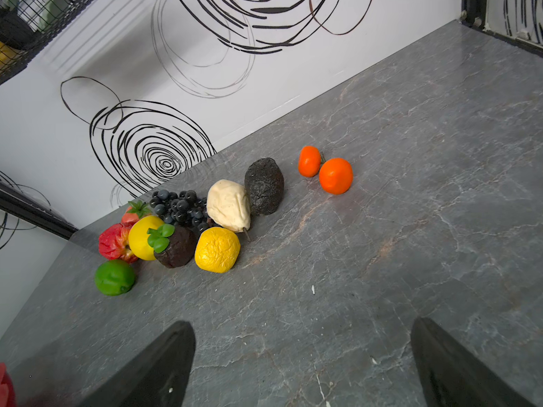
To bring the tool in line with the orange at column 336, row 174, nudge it right.
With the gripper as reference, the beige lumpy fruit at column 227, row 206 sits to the left.
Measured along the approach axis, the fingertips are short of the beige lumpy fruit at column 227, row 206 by 22.9 centimeters.
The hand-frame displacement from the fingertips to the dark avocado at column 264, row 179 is 4.9 centimeters to the left, 3.8 centimeters down and 24.1 centimeters forward.
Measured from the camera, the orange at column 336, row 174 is 28.4 centimeters away.
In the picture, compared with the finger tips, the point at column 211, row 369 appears lower.
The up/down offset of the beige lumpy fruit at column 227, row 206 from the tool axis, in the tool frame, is 7.2 centimeters down.
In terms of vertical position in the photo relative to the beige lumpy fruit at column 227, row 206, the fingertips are further down.
